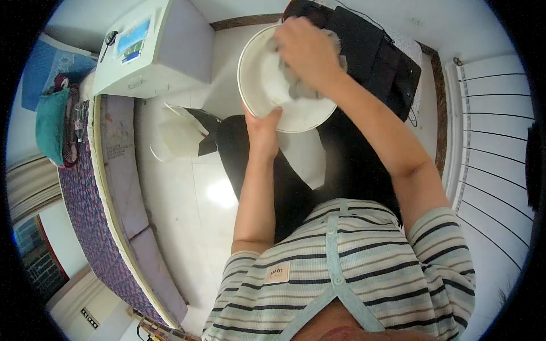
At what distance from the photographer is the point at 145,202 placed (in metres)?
0.897

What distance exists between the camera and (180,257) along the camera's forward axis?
104.5 centimetres

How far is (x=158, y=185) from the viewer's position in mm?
910

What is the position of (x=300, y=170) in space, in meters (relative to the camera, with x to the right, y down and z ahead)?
(0.128, 0.017, 0.846)

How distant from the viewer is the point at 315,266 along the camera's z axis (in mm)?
194

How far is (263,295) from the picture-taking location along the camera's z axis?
0.605 ft

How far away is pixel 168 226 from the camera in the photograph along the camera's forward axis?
98.8cm

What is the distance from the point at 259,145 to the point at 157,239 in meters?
1.218

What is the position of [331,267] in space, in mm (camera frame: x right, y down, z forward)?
(72, 125, 184)

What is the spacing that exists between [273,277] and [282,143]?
66.7 cm

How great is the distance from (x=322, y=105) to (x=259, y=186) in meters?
0.198

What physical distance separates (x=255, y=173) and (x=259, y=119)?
10.2cm

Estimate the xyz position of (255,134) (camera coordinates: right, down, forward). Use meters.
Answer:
(-0.031, -0.055, 0.284)

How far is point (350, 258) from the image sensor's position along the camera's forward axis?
0.585 ft

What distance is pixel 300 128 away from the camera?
317mm

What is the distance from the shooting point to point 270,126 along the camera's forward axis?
0.282 metres
